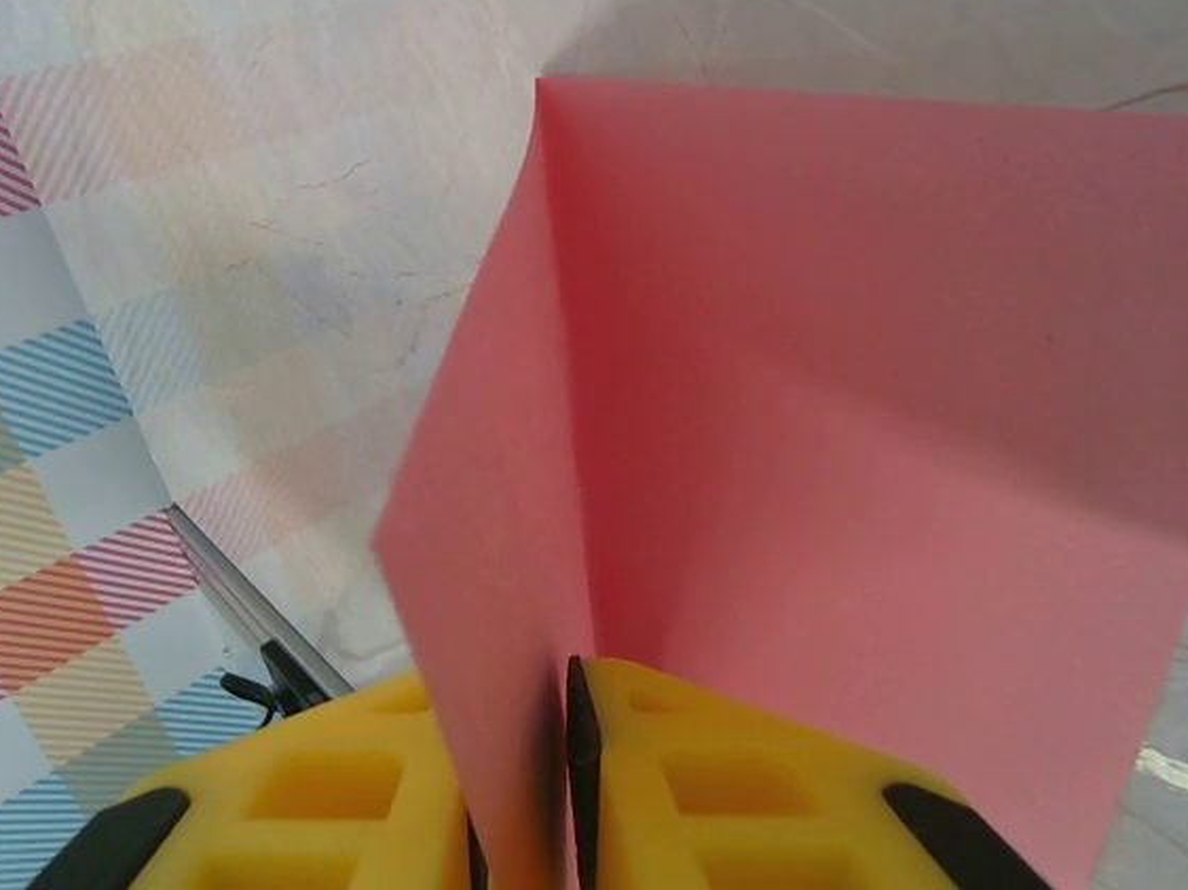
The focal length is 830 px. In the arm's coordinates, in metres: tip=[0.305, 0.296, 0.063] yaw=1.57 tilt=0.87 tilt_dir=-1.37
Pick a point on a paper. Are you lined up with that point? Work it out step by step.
Paper: pixel (876, 371)
Where the gripper would land if lowered vertically: (797, 491)
Error right in the picture: about 0.007 m
Error up in the picture: about 0.024 m
Picture right, in the arm's axes = (cos(yaw), sin(yaw)) = (cos(1.57), sin(1.57)) = (0.001, 1.000)
Picture up, in the arm's axes = (-sin(yaw), cos(yaw)) = (-1.000, 0.001)
Move = error right * picture right + error up * picture up = 0.007 * (0.001, 1.000) + 0.024 * (-1.000, 0.001) = (-0.024, 0.007) m
New position = tip + move = (0.305, 0.296) + (-0.024, 0.007) = (0.281, 0.303) m
Length of the move = sqrt((-0.024)^2 + 0.007^2) = 0.025 m
Lined up (within 0.02 m)? 0.025 >= 0.02, so no
